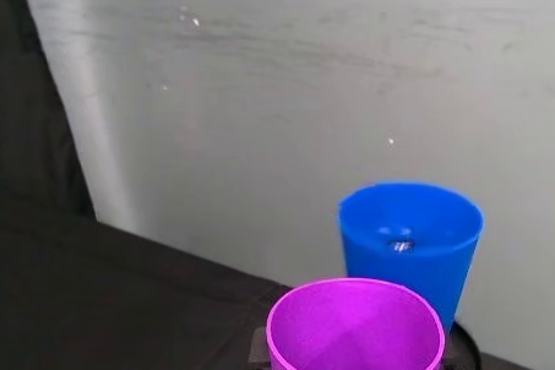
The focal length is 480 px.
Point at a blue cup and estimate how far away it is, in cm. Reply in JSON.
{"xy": [409, 234], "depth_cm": 24.1}
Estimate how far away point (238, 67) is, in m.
0.735
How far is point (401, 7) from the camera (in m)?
0.587
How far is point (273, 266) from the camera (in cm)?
88.5
